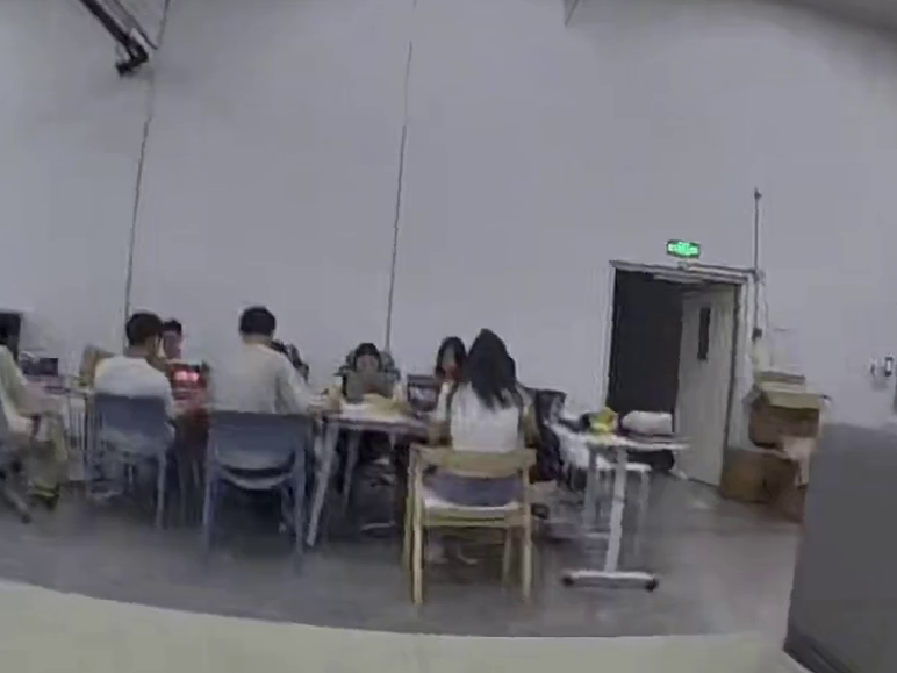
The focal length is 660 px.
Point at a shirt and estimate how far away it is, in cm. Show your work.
Pixel: (256, 379)
Edge pixels: (209, 377), (299, 377)
Size in the image = 299 − 209 = 90 px
True size ≈ 46.2 cm
Depth = focal length × true size ÷ size in the image = 660 × 46.2 ÷ 90 = 338.8 cm
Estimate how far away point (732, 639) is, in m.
1.350
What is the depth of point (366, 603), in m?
2.837
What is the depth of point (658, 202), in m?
6.158
